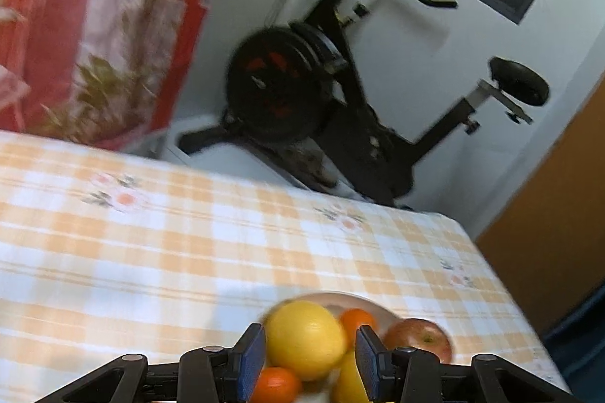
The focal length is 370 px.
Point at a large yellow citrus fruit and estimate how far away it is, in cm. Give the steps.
Location: (304, 335)
Endpoints: (268, 318), (340, 359)
Span in pixels = √((340 - 268)² + (359 - 318)²) = 83 px
True span ≈ 5.8 cm
Distance = focal length · true span / span in pixels = 370 · 5.8 / 83 = 25.9 cm
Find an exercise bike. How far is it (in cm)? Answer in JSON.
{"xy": [285, 71], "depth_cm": 119.4}
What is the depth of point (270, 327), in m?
0.253
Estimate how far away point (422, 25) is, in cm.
115.2
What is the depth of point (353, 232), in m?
0.452
